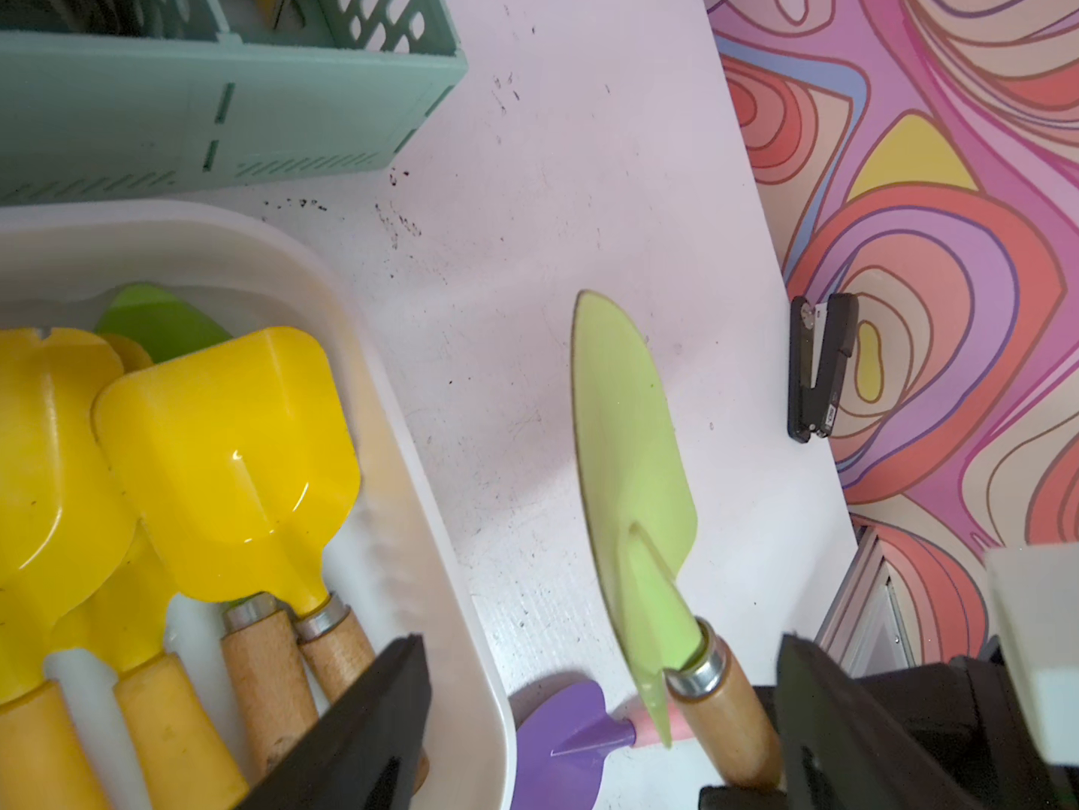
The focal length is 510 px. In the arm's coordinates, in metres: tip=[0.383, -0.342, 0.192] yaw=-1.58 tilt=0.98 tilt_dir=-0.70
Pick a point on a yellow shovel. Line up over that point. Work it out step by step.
Yellow shovel: pixel (2, 514)
Where the gripper would land: (333, 583)
Gap right in the picture ≈ -0.094 m
Gap up in the picture ≈ 0.027 m
Picture right, in the arm's axes = (cos(yaw), sin(yaw)) = (cos(-1.58), sin(-1.58)) = (-0.009, -1.000)
Picture up, in the arm's axes = (-sin(yaw), cos(yaw)) = (1.000, -0.009)
Move = gap right × picture right + gap up × picture up = -0.094 × (-0.009, -1.000) + 0.027 × (1.000, -0.009) = (0.028, 0.094) m
Goal = tip + move = (0.383, -0.342) + (0.028, 0.094) = (0.411, -0.248) m
Distance to move = √(0.028² + 0.094²) = 0.098 m
Lined up to begin with (within 0.02 m)? 0.098 ≥ 0.02, so no
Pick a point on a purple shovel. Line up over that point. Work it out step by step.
Purple shovel: pixel (568, 736)
Where the gripper would land: (333, 583)
Gap right in the picture ≈ 0.146 m
Gap up in the picture ≈ -0.097 m
Picture right, in the arm's axes = (cos(yaw), sin(yaw)) = (cos(-1.58), sin(-1.58)) = (-0.009, -1.000)
Picture up, in the arm's axes = (-sin(yaw), cos(yaw)) = (1.000, -0.009)
Move = gap right × picture right + gap up × picture up = 0.146 × (-0.009, -1.000) + (-0.097) × (1.000, -0.009) = (-0.098, -0.145) m
Goal = tip + move = (0.383, -0.342) + (-0.098, -0.145) = (0.285, -0.487) m
Distance to move = √((-0.098)² + (-0.145)²) = 0.175 m
Lined up to begin with (within 0.02 m)? 0.175 ≥ 0.02, so no
